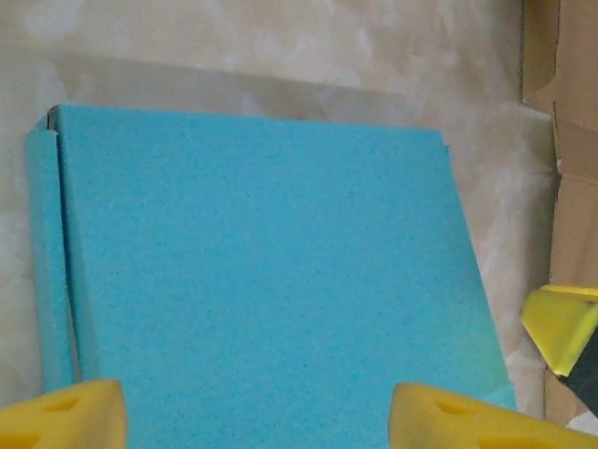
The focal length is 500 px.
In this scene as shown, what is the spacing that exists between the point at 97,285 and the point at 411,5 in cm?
24.5

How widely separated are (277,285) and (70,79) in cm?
10.3

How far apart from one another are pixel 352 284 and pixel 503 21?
263mm

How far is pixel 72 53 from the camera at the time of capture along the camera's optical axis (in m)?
0.167

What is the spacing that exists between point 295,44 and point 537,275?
0.278 m

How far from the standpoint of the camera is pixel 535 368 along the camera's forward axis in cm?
39.8

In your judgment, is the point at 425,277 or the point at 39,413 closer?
the point at 39,413

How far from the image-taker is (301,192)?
19.0cm

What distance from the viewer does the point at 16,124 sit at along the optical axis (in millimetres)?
155

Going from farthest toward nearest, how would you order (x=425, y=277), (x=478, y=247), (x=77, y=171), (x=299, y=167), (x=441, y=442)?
(x=478, y=247), (x=425, y=277), (x=299, y=167), (x=77, y=171), (x=441, y=442)

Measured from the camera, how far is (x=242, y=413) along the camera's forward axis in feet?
0.513

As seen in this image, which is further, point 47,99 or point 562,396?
point 562,396

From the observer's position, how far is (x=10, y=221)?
154 mm

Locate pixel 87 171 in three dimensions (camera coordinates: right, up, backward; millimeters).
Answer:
(-63, 16, -142)

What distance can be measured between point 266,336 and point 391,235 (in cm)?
7.9

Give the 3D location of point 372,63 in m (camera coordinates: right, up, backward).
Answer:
(0.039, 0.087, -0.270)

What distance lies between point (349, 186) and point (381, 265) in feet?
0.117

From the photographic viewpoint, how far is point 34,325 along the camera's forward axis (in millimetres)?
159

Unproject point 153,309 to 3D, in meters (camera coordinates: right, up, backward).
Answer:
(-0.044, -0.026, -0.145)

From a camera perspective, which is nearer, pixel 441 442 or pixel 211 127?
pixel 441 442

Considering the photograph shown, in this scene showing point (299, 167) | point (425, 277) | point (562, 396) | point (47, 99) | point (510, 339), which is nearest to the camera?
point (47, 99)

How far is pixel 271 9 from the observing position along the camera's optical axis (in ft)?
0.738

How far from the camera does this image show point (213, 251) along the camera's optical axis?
6.37 inches
